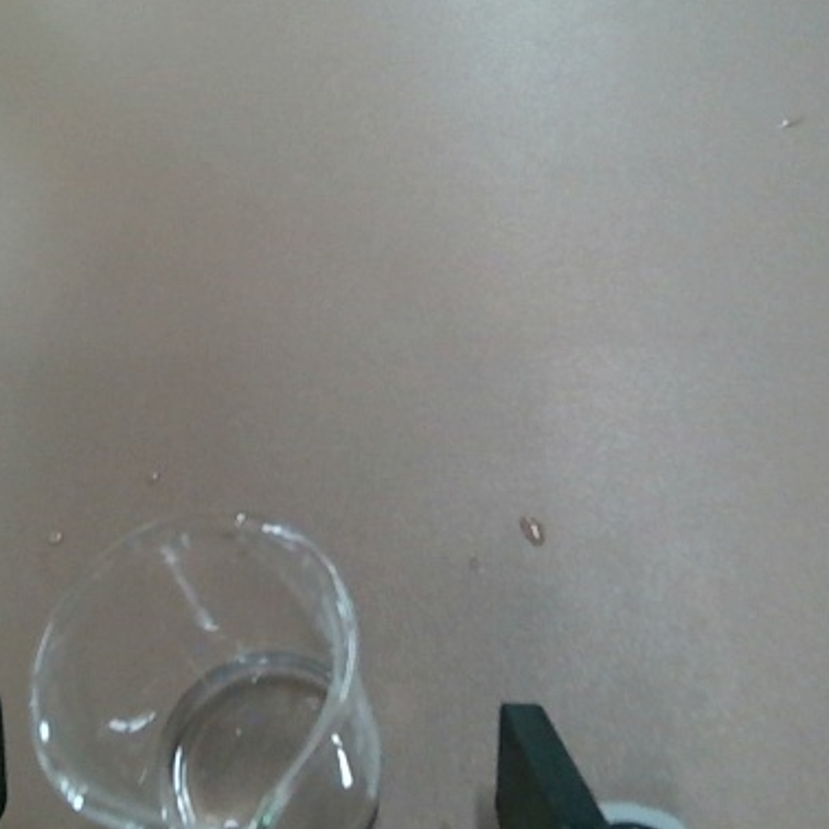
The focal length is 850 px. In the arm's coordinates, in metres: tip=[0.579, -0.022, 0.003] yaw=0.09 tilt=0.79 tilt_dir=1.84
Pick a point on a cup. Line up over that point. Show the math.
Cup: pixel (205, 705)
Spot straight below the gripper: (269, 734)
Gap right in the picture ≈ -0.013 m
Gap up in the picture ≈ 0.007 m
Picture right, in the arm's axes = (cos(yaw), sin(yaw)) = (cos(0.09), sin(0.09)) = (0.996, 0.090)
Picture up, in the arm's axes = (-sin(yaw), cos(yaw)) = (-0.090, 0.996)
Move = gap right × picture right + gap up × picture up = -0.013 × (0.996, 0.090) + 0.007 × (-0.090, 0.996) = (-0.014, 0.006) m
New position = tip + move = (0.579, -0.022) + (-0.014, 0.006) = (0.565, -0.016) m
Length of the move = √((-0.014)² + 0.006²) = 0.015 m
Lined up before the move (within 0.02 m)? 0.015 < 0.02, so yes
